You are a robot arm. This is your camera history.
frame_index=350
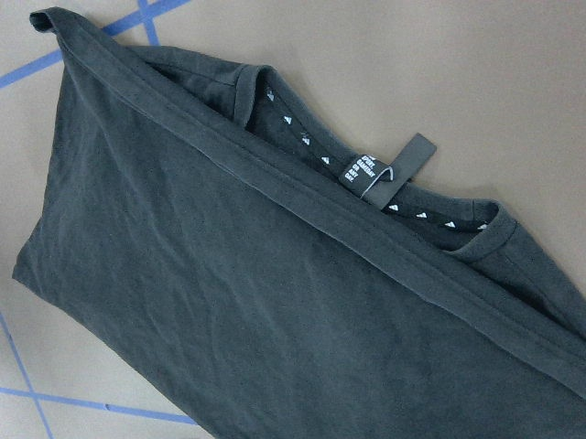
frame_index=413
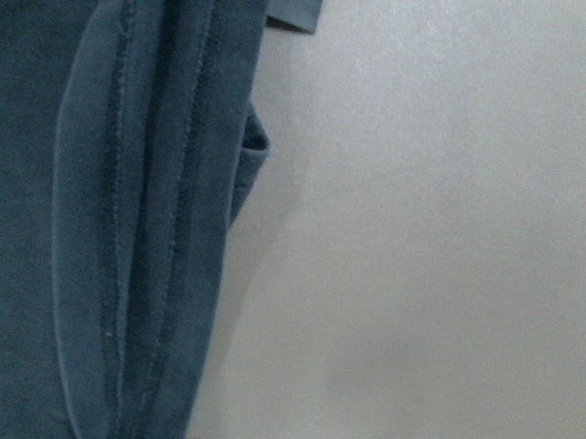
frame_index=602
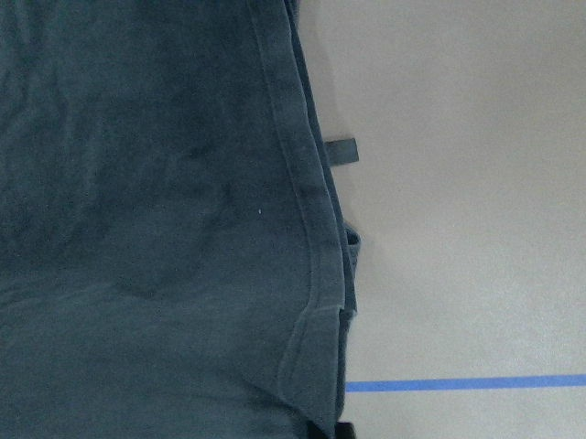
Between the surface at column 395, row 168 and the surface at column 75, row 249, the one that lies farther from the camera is the surface at column 75, row 249.
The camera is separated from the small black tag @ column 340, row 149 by 0.278 m.
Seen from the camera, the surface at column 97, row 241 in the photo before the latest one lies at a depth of 0.160 m.
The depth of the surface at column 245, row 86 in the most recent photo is 0.279 m.
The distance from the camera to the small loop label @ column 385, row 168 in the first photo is 0.280 m.
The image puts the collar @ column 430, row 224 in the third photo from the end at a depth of 0.286 m.
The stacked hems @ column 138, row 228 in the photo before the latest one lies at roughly 0.161 m from the camera.
